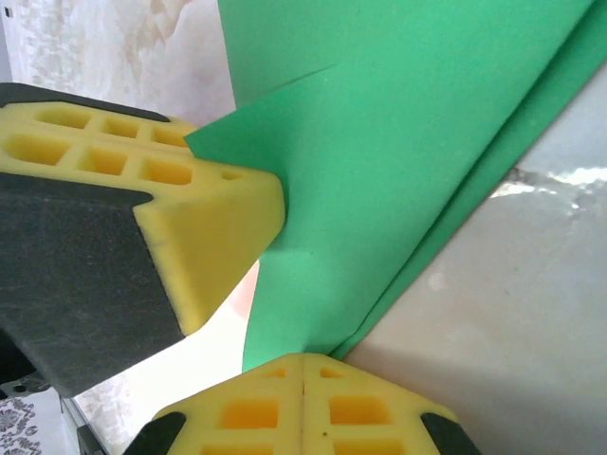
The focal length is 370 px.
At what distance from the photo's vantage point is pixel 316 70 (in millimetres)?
79

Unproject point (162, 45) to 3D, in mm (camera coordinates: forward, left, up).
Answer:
(142, 54, 72)

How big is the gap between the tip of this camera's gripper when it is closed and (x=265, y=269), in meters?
0.029

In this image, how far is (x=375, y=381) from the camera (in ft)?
0.244

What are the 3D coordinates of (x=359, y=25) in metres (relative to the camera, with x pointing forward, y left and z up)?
(0.071, -0.011, 0.039)

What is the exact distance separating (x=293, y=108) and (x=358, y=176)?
21 mm

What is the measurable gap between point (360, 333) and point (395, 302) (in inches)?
0.47

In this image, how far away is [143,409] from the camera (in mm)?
222

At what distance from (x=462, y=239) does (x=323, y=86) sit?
1.60 inches

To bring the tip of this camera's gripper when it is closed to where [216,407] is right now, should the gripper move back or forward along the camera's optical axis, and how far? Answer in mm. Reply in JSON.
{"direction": "back", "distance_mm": 27}

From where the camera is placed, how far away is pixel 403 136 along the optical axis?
66 mm

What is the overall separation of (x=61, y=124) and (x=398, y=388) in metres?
0.090

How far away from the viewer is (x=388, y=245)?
0.240 ft

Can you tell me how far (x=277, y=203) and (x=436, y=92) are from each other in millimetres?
41

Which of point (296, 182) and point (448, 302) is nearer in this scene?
point (448, 302)

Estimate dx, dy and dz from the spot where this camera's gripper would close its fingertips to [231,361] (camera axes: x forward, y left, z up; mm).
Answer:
(37, 26, -10)

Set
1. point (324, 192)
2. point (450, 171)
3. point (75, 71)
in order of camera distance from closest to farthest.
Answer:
point (450, 171), point (324, 192), point (75, 71)

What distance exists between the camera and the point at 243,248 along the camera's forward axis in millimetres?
76

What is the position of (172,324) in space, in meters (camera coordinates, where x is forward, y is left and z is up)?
(0.067, 0.024, -0.017)

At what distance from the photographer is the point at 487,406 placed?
63mm

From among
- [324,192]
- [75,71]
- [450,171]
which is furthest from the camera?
[75,71]

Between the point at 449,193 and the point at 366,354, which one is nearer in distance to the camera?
the point at 449,193

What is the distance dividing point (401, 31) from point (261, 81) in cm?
4.1

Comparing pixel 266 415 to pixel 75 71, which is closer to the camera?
pixel 266 415

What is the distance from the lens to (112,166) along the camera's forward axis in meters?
0.072

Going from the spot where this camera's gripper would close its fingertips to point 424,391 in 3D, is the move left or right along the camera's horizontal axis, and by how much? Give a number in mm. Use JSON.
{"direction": "right", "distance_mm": 23}

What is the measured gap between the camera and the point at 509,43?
0.170ft
